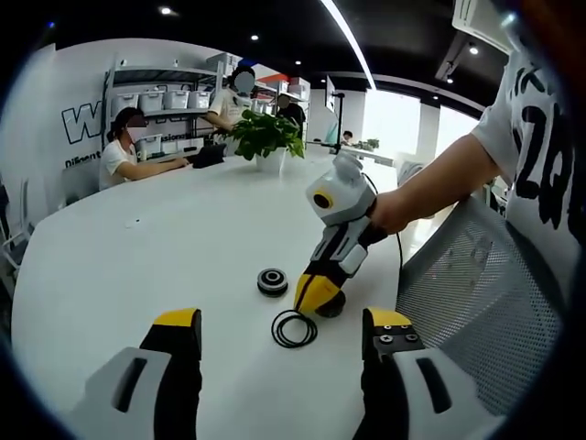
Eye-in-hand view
Measured from the camera, the closer of pixel (165, 84) and pixel (391, 279) is pixel (391, 279).
Of pixel (272, 187) and pixel (139, 259), the camera is farther from pixel (272, 187).
Looking at pixel (301, 181) and pixel (146, 193), the one further back is pixel (301, 181).
The distance from the camera to pixel (206, 293) comes out to 24.4 centimetres.
